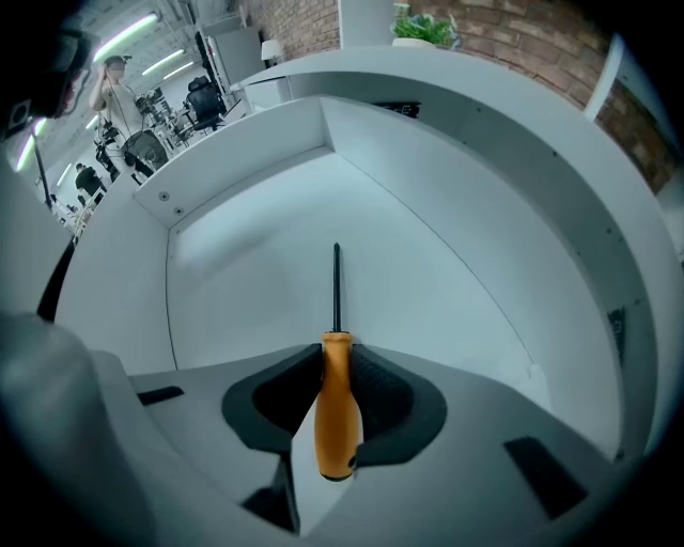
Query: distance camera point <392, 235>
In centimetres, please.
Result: approximately 15.3 cm
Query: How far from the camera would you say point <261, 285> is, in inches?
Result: approximately 5.5 in
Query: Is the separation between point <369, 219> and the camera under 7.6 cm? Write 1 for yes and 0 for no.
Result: 0
